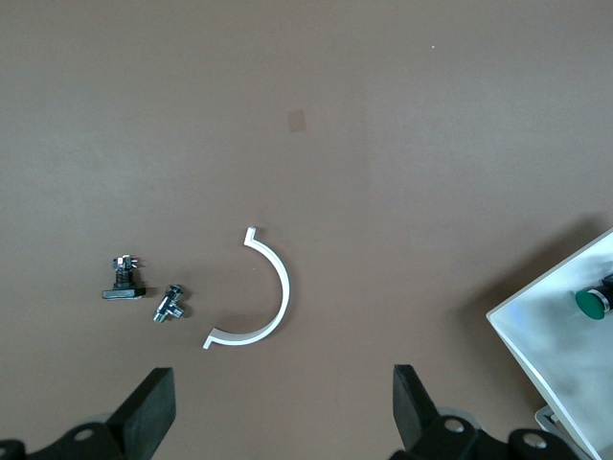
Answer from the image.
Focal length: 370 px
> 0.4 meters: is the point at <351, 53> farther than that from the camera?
Yes
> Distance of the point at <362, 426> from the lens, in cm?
57.4 centimeters
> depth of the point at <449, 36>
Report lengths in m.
0.510 meters
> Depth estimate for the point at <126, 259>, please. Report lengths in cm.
55.2 centimeters
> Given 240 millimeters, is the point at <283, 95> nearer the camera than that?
No
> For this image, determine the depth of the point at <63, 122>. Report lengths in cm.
54.1 centimeters
